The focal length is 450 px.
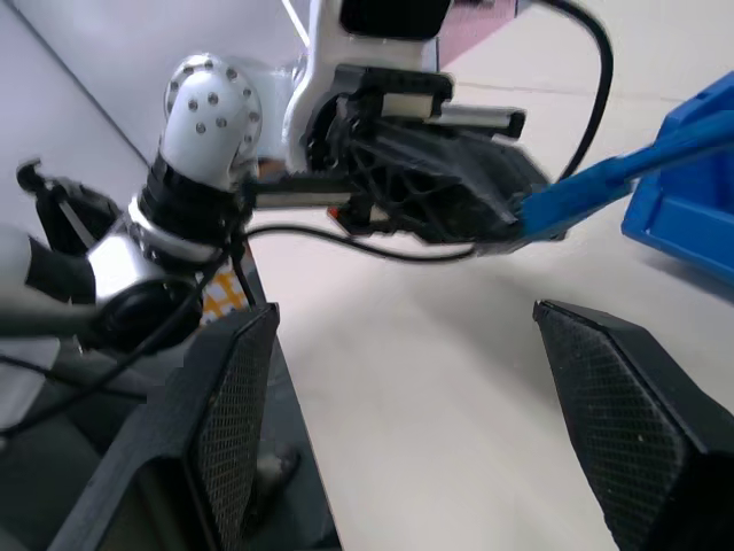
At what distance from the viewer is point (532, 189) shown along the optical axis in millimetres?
106

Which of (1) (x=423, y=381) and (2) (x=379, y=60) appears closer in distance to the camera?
(2) (x=379, y=60)

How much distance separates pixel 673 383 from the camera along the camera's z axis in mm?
65

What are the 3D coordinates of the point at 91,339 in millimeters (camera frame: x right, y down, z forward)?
(-170, 40, 283)

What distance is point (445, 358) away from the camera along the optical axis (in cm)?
28.4

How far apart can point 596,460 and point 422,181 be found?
74 mm

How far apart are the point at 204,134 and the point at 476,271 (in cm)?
20.1

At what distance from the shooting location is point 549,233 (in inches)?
3.71

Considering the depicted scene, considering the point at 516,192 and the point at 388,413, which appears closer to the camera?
the point at 516,192

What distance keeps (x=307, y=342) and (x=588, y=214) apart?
0.973ft

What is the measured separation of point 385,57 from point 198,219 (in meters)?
0.16

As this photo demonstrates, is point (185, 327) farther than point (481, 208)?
Yes

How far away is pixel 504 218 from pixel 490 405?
6.96 inches

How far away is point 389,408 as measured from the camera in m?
0.28

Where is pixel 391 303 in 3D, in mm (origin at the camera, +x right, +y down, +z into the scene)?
(23, 21, 347)

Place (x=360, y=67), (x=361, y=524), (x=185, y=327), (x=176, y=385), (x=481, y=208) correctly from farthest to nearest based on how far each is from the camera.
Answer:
(x=185, y=327) > (x=361, y=524) > (x=360, y=67) > (x=481, y=208) > (x=176, y=385)

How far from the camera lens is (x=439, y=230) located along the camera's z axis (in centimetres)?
11.6

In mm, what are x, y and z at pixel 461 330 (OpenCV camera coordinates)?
(65, 35, 294)

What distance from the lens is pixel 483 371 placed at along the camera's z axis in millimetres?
264

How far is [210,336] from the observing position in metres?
0.08

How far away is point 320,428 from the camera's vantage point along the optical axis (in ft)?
0.96

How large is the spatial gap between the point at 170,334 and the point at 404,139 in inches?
8.49

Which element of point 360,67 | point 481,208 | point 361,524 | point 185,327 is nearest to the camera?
point 481,208
